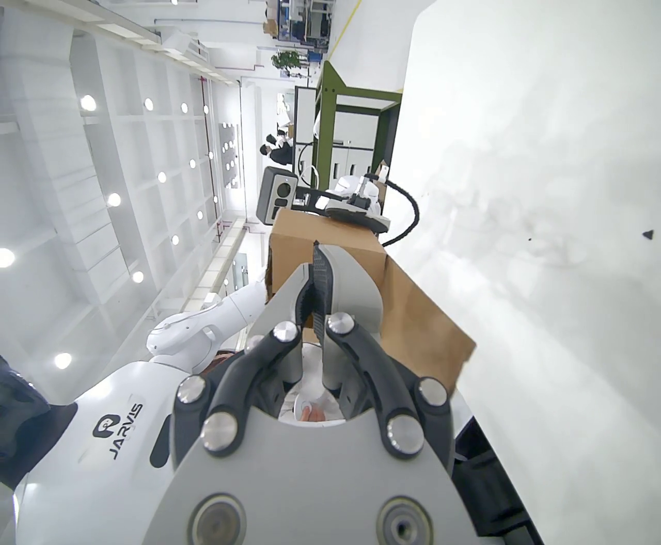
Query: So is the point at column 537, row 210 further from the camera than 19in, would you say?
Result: No
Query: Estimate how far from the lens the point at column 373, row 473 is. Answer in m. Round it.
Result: 0.05m
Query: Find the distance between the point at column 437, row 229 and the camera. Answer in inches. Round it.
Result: 18in
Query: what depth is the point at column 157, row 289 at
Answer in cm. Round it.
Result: 482cm
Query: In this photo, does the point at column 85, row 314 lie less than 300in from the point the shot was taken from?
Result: Yes
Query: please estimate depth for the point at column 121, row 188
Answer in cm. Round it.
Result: 399cm
